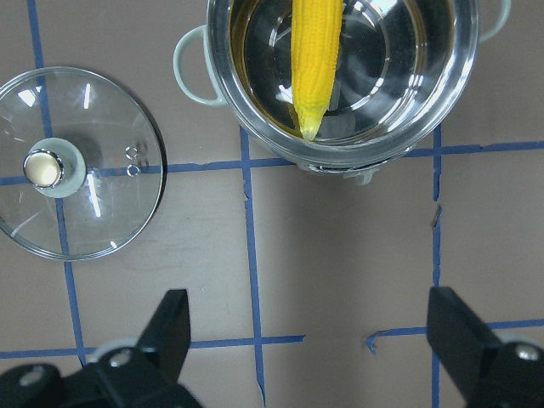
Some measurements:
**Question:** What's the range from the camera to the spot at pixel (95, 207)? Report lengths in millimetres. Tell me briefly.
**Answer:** The depth of the spot at pixel (95, 207) is 493 mm.

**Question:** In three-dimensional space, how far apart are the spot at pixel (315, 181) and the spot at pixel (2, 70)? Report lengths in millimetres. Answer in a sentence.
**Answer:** A string stretched from the spot at pixel (315, 181) to the spot at pixel (2, 70) would measure 395 mm.

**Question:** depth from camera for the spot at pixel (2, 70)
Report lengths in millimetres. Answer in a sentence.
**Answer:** The distance between the lens and the spot at pixel (2, 70) is 468 mm.

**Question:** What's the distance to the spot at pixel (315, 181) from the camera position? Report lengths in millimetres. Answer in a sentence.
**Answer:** The camera is separated from the spot at pixel (315, 181) by 491 mm.

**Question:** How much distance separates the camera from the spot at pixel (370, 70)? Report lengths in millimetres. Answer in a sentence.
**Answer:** The picture puts the spot at pixel (370, 70) at a depth of 432 mm.

